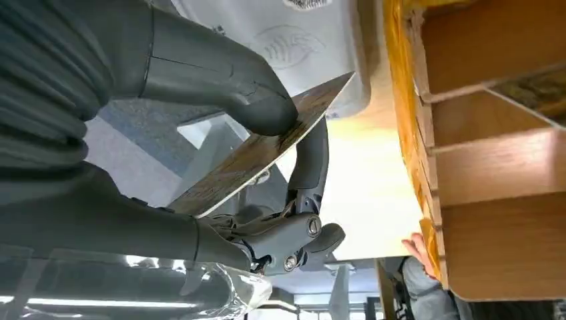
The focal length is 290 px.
<question>What is the depth value of point 528,27?</question>
<answer>11.9 centimeters</answer>
<question>If I'm looking through this camera, how far away is point 432,307?</question>
<answer>64.3 centimeters</answer>
<question>Checking: how far is point 548,273 from my camera right now?</question>
<answer>16.6 centimeters</answer>
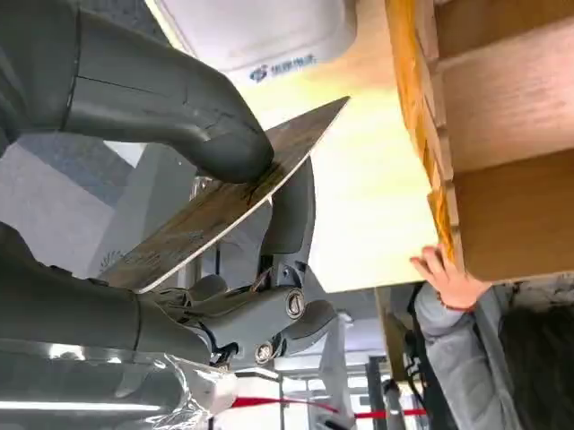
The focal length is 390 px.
<question>What is the depth value of point 528,56?</question>
<answer>17.5 centimeters</answer>
<question>If I'm looking through this camera, how far away is point 419,33?</question>
<answer>14.0 centimeters</answer>
<question>Checking: how far is point 535,108 from my camera right now?</question>
<answer>19.3 centimeters</answer>
